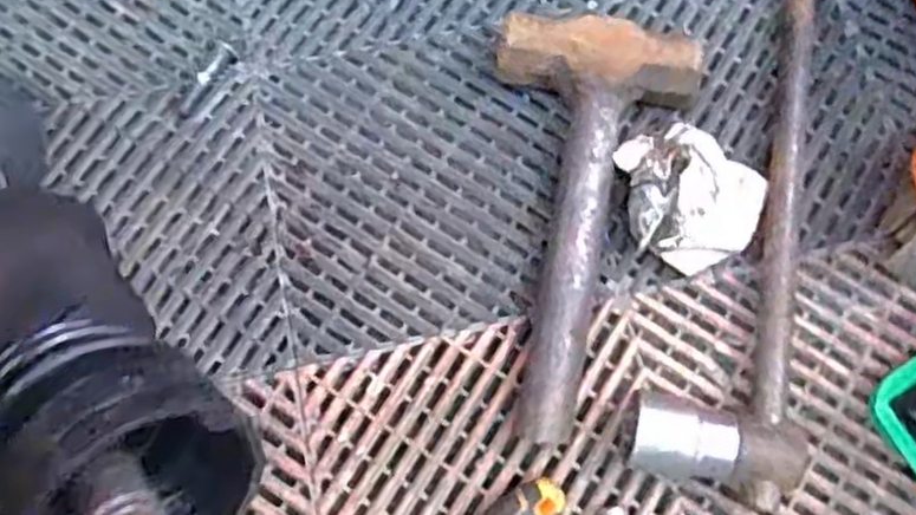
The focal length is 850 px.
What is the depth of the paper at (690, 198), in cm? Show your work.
Edges: (688, 122), (688, 276)
Actual span across the view: about 9.2 cm
Span in the image = 276 - 122 = 154 px
Distance = focal length * actual span / span in the image = 850 * 9.2 / 154 = 50.8 cm
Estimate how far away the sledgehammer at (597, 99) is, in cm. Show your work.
Edges: (635, 24), (518, 435)
Actual span across the view: about 25.8 cm
Span in the image = sqrt((635 - 518)^2 + (435 - 24)^2) = 427 px
Distance = focal length * actual span / span in the image = 850 * 25.8 / 427 = 51.4 cm
